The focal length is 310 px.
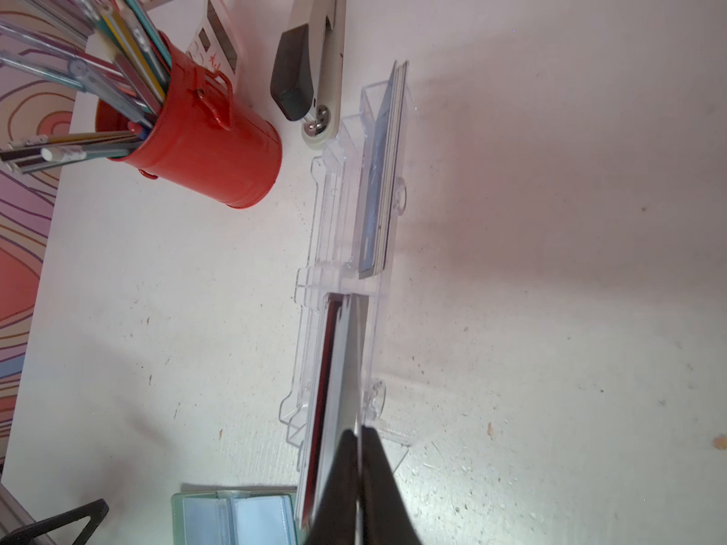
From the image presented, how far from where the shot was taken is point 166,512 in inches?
12.19

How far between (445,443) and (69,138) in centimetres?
31.2

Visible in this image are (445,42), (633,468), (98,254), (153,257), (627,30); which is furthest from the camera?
(98,254)

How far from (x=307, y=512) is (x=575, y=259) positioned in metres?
0.20

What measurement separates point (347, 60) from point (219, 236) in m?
0.21

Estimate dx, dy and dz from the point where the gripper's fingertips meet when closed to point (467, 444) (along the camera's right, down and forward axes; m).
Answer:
(0.073, 0.058, 0.112)

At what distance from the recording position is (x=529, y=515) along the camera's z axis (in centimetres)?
18.8

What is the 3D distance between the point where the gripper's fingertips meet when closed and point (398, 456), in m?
0.15

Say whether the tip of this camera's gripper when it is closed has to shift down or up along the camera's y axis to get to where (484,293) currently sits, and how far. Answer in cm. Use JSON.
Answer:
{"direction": "up", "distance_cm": 3.7}

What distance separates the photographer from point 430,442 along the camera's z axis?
0.22 meters

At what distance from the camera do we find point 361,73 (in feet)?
0.91

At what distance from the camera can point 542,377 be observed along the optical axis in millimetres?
194

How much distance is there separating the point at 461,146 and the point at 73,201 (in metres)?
0.58

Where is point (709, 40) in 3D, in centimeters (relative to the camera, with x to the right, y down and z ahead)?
(19.8, -12.4, 18.2)

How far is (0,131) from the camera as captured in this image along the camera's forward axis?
1.514 feet

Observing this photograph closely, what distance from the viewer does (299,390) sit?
0.26m

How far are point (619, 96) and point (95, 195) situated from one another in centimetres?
61.2

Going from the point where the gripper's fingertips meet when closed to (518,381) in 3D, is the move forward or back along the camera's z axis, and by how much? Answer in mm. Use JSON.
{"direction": "forward", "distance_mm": 105}

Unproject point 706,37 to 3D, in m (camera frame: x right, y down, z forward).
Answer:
(0.197, -0.127, 0.182)

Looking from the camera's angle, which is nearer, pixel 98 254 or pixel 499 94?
pixel 499 94

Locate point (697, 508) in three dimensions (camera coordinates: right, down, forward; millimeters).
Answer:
(170, 113, 161)

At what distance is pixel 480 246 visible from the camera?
218 millimetres

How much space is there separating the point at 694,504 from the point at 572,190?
169 millimetres

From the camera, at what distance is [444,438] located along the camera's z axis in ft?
0.70

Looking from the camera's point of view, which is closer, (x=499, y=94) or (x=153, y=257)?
(x=499, y=94)

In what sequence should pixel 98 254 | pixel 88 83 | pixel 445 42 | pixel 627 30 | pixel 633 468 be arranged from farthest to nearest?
1. pixel 98 254
2. pixel 445 42
3. pixel 627 30
4. pixel 633 468
5. pixel 88 83

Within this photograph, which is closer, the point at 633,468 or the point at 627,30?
the point at 633,468
